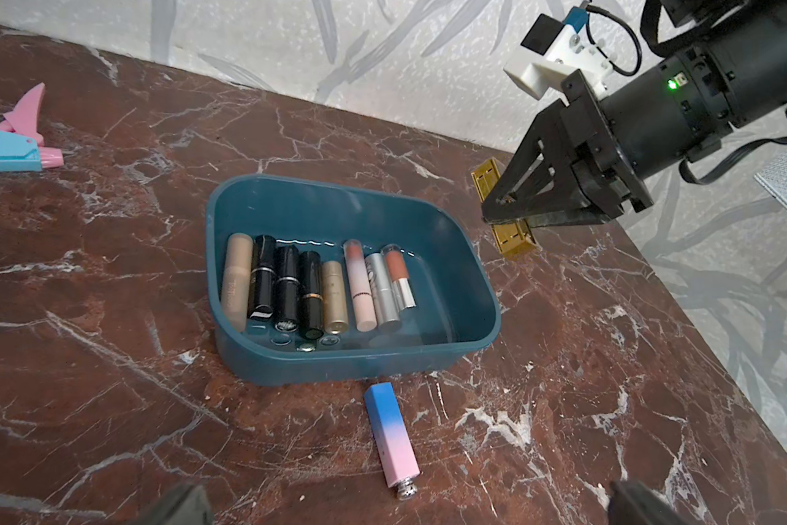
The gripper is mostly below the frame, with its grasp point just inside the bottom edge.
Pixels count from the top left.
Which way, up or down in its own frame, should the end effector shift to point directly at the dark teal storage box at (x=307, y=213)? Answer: Move down.
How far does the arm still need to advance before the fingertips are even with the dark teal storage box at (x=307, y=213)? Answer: The dark teal storage box at (x=307, y=213): 306 millimetres.
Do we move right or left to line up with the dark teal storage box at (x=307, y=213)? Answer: left
